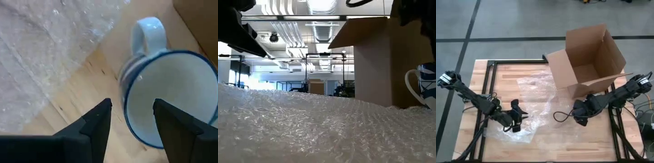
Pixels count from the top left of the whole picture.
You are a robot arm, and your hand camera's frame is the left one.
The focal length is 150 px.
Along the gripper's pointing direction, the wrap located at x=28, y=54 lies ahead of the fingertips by 9.0 centimetres.
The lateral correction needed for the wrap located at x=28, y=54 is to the left.
